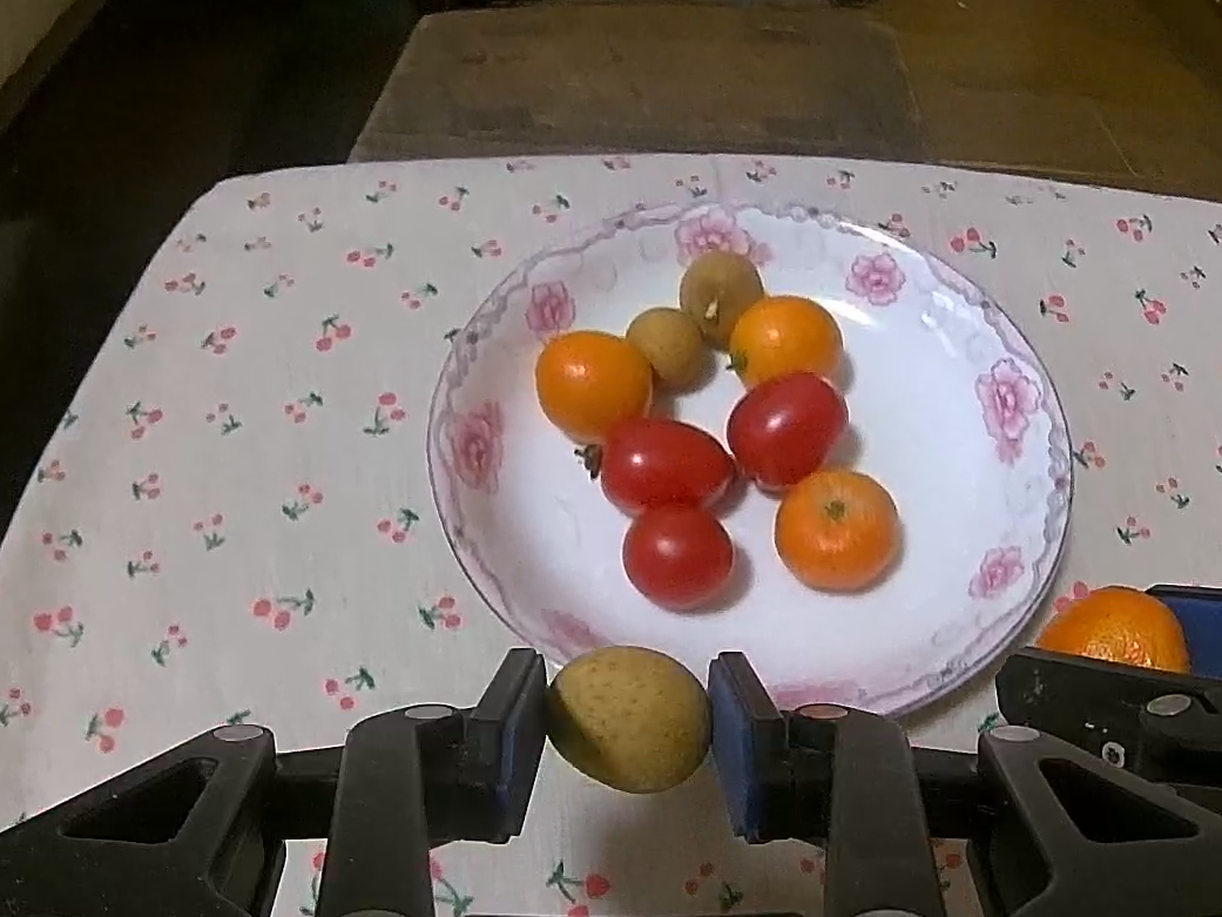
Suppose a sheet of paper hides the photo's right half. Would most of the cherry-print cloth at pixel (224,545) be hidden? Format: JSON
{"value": "no"}
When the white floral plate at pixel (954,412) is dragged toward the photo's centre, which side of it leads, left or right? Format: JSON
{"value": "left"}
